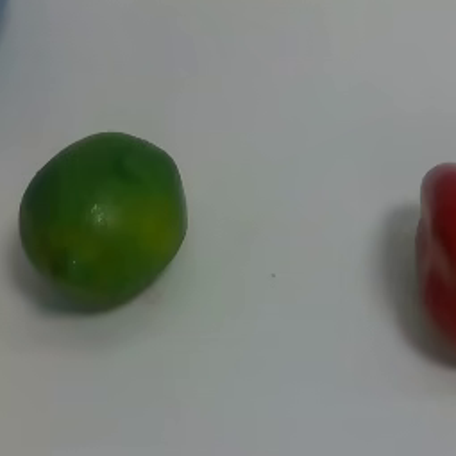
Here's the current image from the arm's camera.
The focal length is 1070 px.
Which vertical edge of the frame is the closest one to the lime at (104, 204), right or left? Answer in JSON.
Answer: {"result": "left"}
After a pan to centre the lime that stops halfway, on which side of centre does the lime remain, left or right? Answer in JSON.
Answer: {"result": "left"}
